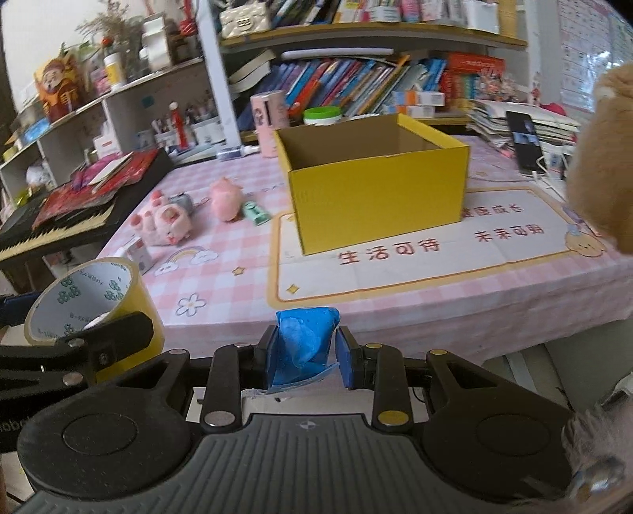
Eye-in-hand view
> Please verify whether the lens is less than 130 cm from the spot at (162, 87).
[a] Yes
[b] No
[a] Yes
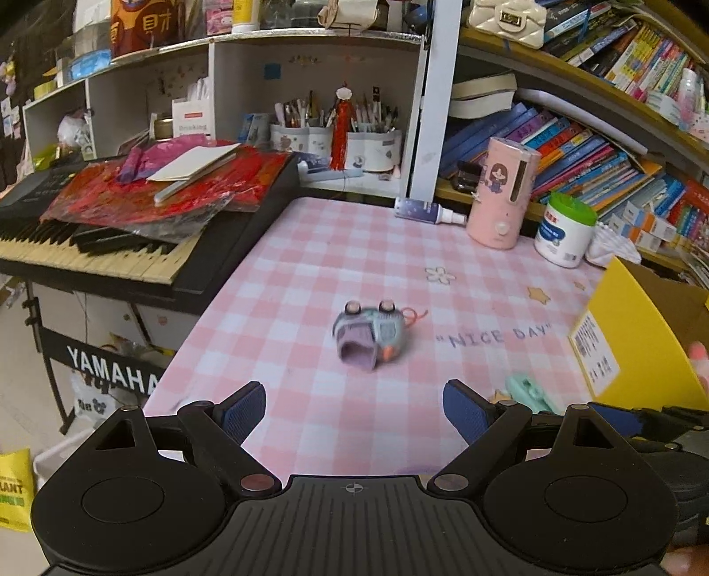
> Please verify whether the lens is less than 10 cm from the spot at (375, 367).
[a] No
[b] Yes
[a] No
